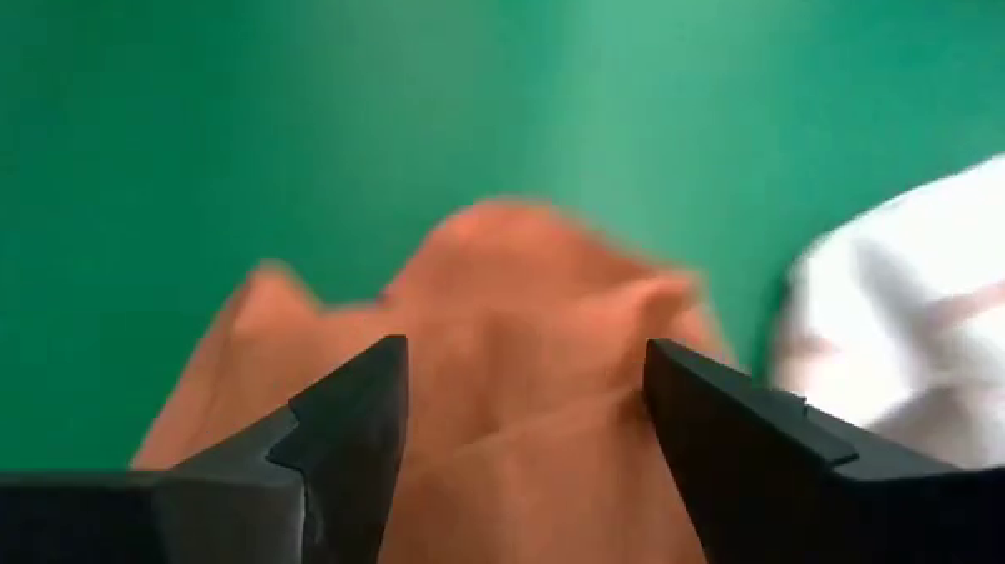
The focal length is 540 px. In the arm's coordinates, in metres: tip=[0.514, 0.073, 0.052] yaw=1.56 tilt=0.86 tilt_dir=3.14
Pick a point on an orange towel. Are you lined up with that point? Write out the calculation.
Orange towel: at (506, 340)
Spot straight below the gripper: (531, 360)
Error right in the image ~ -0.005 m
Error up in the image ~ 0.005 m
Image right, in the arm's axes = (cos(yaw), sin(yaw)) = (cos(1.56), sin(1.56)) = (0.011, 1.000)
Image up, in the arm's axes = (-sin(yaw), cos(yaw)) = (-1.000, 0.011)
Move = error right * image right + error up * image up = -0.005 * (0.011, 1.000) + 0.005 * (-1.000, 0.011) = (-0.005, -0.005) m
New position = tip + move = (0.514, 0.073) + (-0.005, -0.005) = (0.509, 0.068) m
Length of the move = sqrt((-0.005)**2 + (-0.005)**2) = 0.007 m
Lined up (within 0.02 m)? 0.007 < 0.02, so yes
